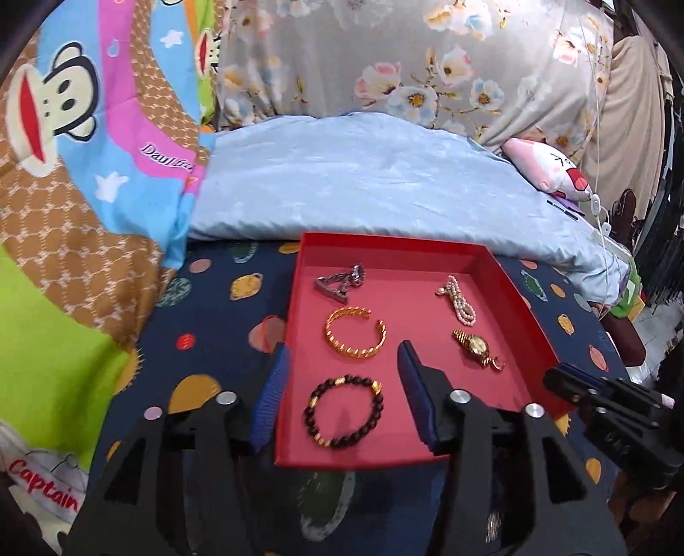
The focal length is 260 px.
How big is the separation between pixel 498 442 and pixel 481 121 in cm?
125.5

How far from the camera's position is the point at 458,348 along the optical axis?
0.806 feet

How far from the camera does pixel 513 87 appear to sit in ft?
2.381

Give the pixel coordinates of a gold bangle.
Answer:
(354,334)

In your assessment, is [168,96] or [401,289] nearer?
[401,289]

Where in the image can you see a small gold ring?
(496, 364)

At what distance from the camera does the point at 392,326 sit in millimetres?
264

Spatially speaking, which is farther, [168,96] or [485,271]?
[168,96]

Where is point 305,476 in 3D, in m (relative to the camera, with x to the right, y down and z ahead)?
(-0.026, 0.141, 0.147)

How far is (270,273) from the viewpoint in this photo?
311 millimetres

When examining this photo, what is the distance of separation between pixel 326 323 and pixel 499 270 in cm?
21.6

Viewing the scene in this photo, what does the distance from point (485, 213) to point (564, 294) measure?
0.217 m

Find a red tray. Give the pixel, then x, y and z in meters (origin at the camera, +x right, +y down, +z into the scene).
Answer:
(391, 240), at (0.059, -0.045, 0.307)

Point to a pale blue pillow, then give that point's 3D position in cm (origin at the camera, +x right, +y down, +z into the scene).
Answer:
[364, 180], at (4.1, -18.5, 47.3)

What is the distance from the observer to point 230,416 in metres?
0.067

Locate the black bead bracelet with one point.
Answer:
(344, 411)

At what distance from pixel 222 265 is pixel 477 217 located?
0.422m

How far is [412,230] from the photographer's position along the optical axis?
1.159 ft

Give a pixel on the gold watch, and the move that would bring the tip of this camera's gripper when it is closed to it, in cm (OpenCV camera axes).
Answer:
(472, 344), offset (12.9, 3.1, 10.2)

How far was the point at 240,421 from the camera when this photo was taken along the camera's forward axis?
67mm

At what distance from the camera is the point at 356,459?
0.159m

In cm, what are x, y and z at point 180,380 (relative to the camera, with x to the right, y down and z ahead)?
(-14.5, 9.2, 19.0)

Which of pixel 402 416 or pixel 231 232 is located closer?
pixel 402 416
